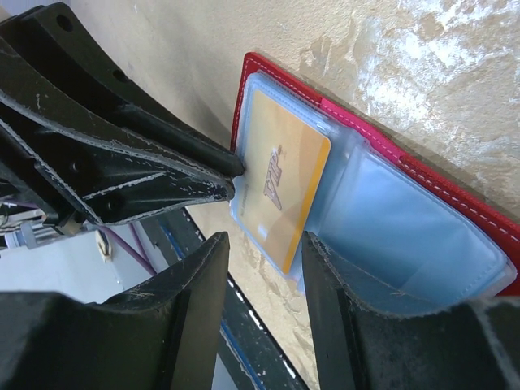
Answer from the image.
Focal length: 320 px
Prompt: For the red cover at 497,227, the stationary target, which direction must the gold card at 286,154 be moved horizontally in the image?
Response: right

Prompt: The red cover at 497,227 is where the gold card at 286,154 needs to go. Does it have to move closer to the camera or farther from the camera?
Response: closer

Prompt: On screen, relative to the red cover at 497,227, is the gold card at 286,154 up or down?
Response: up

